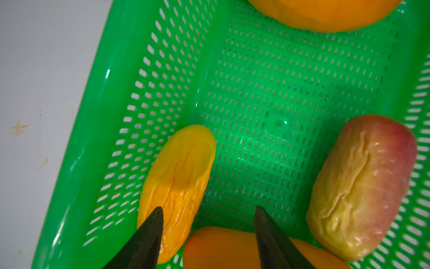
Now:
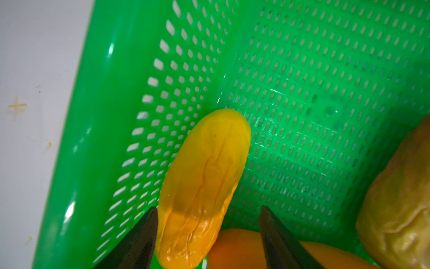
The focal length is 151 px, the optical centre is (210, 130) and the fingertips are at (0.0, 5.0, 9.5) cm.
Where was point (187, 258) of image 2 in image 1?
[162, 247]
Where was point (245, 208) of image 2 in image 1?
[217, 208]
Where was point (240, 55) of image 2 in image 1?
[208, 82]
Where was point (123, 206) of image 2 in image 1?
[108, 202]
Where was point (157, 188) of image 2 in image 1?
[139, 191]
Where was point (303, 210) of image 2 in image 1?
[266, 207]
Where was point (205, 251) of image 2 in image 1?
[179, 243]
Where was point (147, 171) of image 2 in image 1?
[129, 174]
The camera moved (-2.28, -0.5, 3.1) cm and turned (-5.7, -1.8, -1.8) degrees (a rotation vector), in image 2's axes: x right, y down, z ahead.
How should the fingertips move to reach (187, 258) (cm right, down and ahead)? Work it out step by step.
In image 1: (162, 247)
Lens distortion: small
Without the rotation = (162, 247) rotated by (5.7, 1.8, 1.8) degrees = (167, 222)
Disparity in y = 222 - 258 = -36 px
Pixels from centre = 222 - 130 = 92 px
Depth = (focal length * move down - pixels from centre * move ahead) / disparity = (151 * (-0.5) - 92 * 3.1) / (-36) = (-75.5 - 285.2) / (-36) = -360.7 / (-36) = 10.0 cm
Right of the camera ≈ -1.5 cm
Down from the camera ≈ 8.0 cm
From the fingertips = (right, down, depth) - fingertips = (-1.5, 8.0, 10.0) - (0.0, 5.0, 9.5) = (-1.5, 3.0, 0.5) cm
Between the fingers? no
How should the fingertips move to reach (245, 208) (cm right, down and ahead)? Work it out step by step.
In image 1: (217, 208)
Lens distortion: small
Without the rotation = (217, 208) rotated by (5.7, 1.8, 1.8) degrees = (219, 190)
Disparity in x = 219 - 245 = -26 px
Pixels from centre = 219 - 210 = 9 px
Depth = (focal length * move right - pixels from centre * move ahead) / disparity = (151 * (-2.28) - 9 * 3.1) / (-26) = (-344.28 - 27.9) / (-26) = -372.18 / (-26) = 14.3 cm
Right of the camera ≈ 3.3 cm
Down from the camera ≈ 6.9 cm
From the fingertips = (right, down, depth) - fingertips = (3.3, 6.9, 14.3) - (0.0, 5.0, 9.5) = (3.3, 1.9, 4.8) cm
Between the fingers? no
